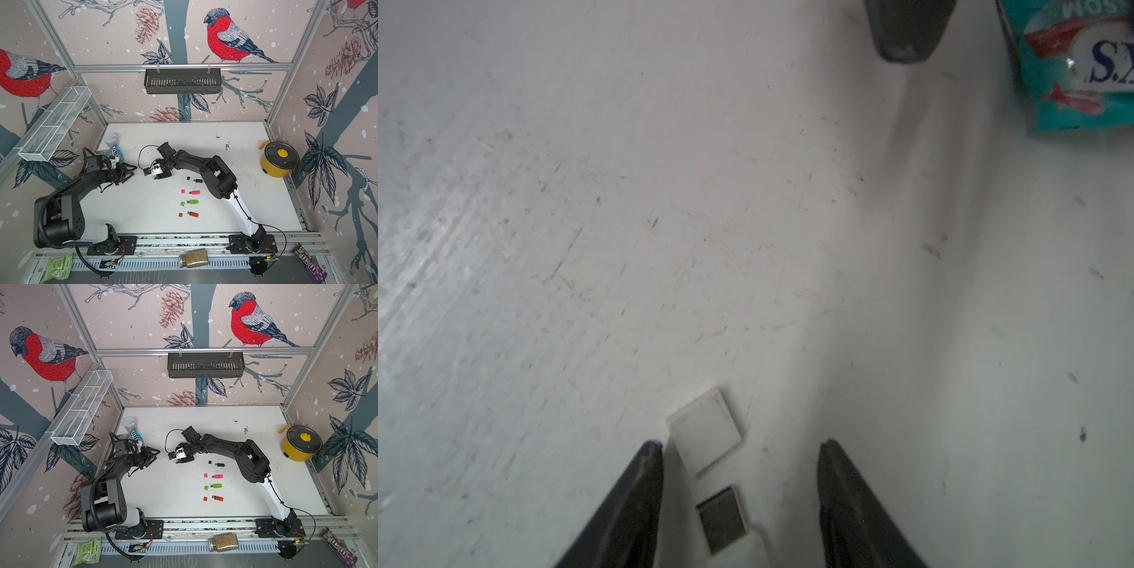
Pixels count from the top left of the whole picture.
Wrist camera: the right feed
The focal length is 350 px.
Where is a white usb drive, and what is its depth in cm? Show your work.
Pixel: (723, 522)
Edges: (708, 543), (757, 529)
Apparent size = sqrt((757 - 708)^2 + (543 - 529)^2) = 51 px
Physical size: about 1.5 cm
Depth = focal length * physical size / apparent size = 350 * 1.5 / 51 = 10.3 cm
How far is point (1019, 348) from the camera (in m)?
0.16
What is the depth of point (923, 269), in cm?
15.2
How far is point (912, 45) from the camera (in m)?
0.08
